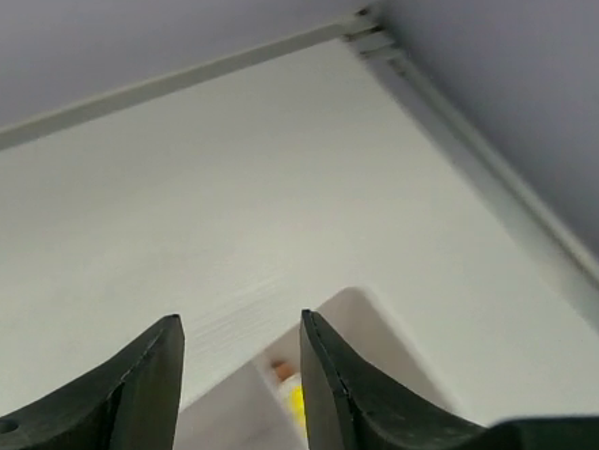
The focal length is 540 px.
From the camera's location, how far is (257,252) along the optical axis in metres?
0.374

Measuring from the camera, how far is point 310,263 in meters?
0.371

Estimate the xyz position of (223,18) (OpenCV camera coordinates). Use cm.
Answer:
(-6.8, -18.4, 48.5)

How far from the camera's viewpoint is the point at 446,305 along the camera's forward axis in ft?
1.165

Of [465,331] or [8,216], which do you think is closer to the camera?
[465,331]

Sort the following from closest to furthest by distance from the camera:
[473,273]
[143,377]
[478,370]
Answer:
[143,377]
[478,370]
[473,273]

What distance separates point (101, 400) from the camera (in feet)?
0.272

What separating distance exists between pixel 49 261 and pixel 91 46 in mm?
195

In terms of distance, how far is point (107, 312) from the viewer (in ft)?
1.129

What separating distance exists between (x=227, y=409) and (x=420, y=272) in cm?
17.8

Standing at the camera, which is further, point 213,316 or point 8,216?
point 8,216

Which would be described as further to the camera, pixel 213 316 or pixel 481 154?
pixel 481 154

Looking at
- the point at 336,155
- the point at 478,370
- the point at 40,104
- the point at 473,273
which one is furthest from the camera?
the point at 40,104

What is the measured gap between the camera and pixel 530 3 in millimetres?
423

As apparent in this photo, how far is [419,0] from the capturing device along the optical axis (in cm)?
54.5

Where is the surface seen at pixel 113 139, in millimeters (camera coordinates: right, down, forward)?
(-153, -70, 435)

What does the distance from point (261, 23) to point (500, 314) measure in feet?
1.092

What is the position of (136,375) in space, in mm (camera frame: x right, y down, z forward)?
(-30, 28, 95)

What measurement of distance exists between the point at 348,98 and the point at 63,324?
290mm

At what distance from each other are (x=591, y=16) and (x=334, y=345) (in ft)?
1.195

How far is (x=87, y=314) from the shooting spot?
34.2cm

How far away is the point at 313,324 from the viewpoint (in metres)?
0.134

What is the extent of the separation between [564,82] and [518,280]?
15.9 cm
